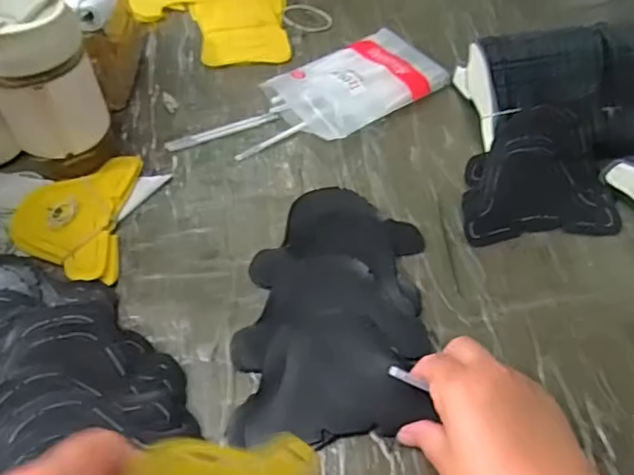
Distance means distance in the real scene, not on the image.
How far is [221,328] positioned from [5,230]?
212mm

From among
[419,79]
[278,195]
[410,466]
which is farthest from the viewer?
[419,79]

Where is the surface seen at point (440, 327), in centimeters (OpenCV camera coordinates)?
(9.4, 6.9, 42.5)

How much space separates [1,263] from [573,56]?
49.6cm

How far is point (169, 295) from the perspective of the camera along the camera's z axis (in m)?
0.444

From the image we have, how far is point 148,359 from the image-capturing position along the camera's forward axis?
39.3 centimetres

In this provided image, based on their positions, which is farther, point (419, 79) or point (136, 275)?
point (419, 79)

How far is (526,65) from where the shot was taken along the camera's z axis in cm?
47.8

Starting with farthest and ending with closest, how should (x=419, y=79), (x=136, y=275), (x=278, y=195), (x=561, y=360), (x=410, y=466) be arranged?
(x=419, y=79) → (x=278, y=195) → (x=136, y=275) → (x=561, y=360) → (x=410, y=466)

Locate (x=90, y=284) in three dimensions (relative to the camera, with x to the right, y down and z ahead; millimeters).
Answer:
(-177, 37, 434)

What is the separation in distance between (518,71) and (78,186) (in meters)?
0.396

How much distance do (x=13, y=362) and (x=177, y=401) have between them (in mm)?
107

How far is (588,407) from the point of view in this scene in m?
0.385

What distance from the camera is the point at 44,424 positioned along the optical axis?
13.43 inches

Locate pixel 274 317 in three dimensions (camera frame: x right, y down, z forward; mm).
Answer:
(-32, 60, 418)

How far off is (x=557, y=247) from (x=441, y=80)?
219 mm

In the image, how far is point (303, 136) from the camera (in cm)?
54.0

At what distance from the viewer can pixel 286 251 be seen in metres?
0.447

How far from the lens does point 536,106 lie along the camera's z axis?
19.07 inches

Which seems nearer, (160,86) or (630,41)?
(630,41)

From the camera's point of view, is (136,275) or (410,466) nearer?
(410,466)

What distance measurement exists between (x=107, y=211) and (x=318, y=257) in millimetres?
187

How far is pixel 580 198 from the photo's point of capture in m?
0.485
